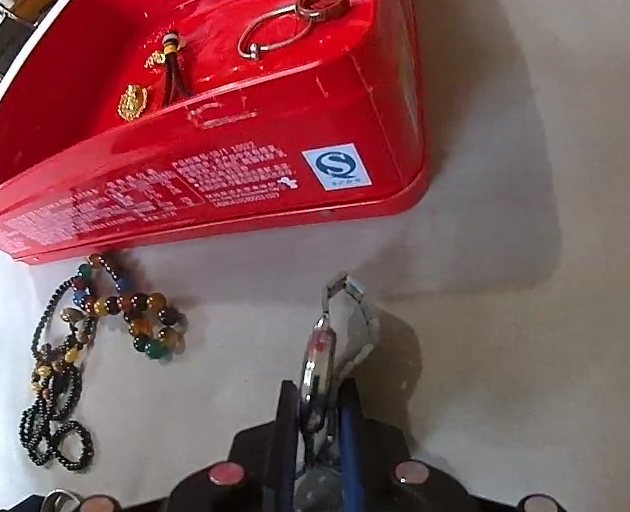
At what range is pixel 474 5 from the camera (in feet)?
0.56

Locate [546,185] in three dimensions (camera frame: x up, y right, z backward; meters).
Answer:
(0.025, 0.077, -0.124)

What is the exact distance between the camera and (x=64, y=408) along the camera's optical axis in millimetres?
163

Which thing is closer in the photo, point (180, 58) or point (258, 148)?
point (258, 148)

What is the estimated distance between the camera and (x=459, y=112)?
14.8 cm

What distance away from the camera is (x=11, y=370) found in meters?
0.19

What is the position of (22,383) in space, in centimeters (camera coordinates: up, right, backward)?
(-6.7, -16.4, -18.5)

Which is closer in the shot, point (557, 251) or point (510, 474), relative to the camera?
point (510, 474)

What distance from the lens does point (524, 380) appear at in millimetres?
104

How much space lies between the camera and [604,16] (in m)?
0.14

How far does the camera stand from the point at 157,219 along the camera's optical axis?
0.16m

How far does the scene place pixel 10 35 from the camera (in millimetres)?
1571

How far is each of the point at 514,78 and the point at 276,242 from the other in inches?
4.60

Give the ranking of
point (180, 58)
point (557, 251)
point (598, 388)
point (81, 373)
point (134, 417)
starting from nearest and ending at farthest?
1. point (598, 388)
2. point (557, 251)
3. point (134, 417)
4. point (81, 373)
5. point (180, 58)

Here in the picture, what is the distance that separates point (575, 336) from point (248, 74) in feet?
0.63

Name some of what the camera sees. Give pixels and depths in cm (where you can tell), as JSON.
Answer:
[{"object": "ring-shaped bracelet", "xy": [275, 31]}, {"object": "metal wristwatch", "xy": [317, 371], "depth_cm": 10.5}, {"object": "gold pendant", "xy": [130, 102], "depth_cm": 23.1}]

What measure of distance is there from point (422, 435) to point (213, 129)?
10.3 cm

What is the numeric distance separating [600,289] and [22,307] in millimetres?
287
